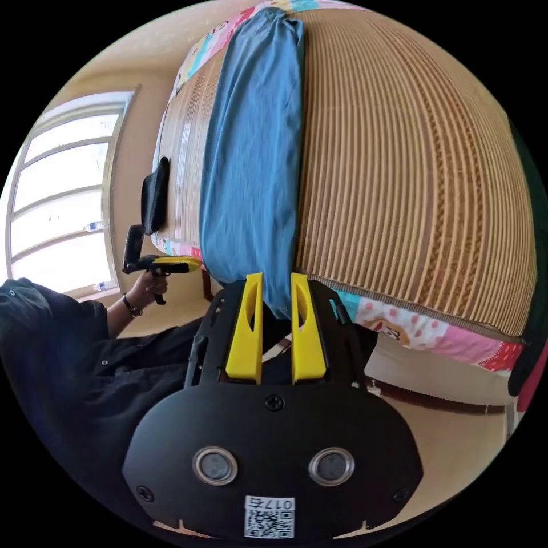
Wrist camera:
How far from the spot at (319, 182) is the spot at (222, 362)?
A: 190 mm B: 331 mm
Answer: A
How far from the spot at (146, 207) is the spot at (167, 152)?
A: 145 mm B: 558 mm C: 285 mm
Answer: C
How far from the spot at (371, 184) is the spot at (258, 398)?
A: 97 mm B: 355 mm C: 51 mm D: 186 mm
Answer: D
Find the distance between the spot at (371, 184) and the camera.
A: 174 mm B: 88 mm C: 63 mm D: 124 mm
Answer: D
